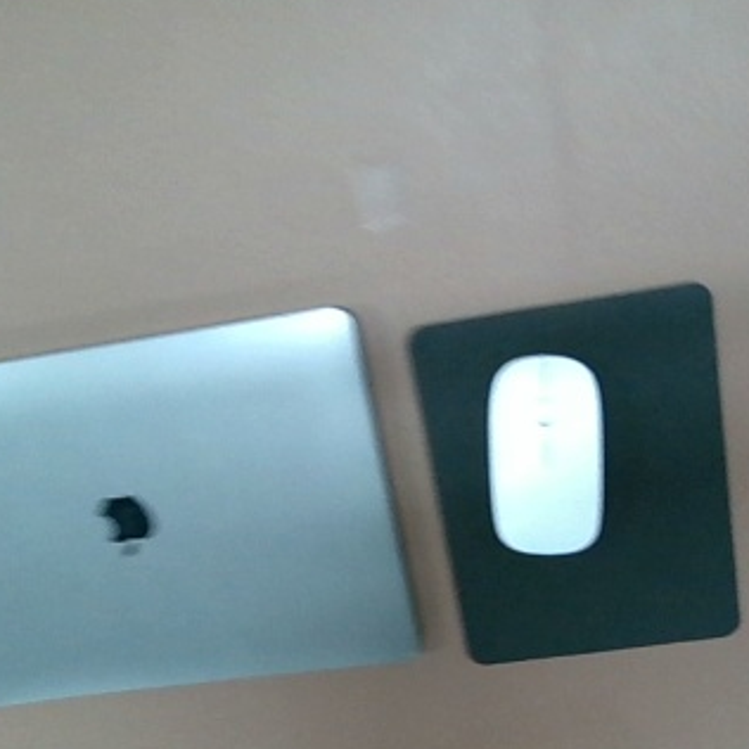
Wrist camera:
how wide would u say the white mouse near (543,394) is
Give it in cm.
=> My estimate is 6.1 cm.
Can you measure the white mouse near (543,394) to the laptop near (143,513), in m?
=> The distance is about 0.240 m.
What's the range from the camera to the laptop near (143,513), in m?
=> The laptop near (143,513) sits about 0.529 m away.
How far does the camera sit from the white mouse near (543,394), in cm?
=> It's about 48.9 cm away.
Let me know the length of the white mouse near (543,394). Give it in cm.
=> It comes to about 11.0 cm.
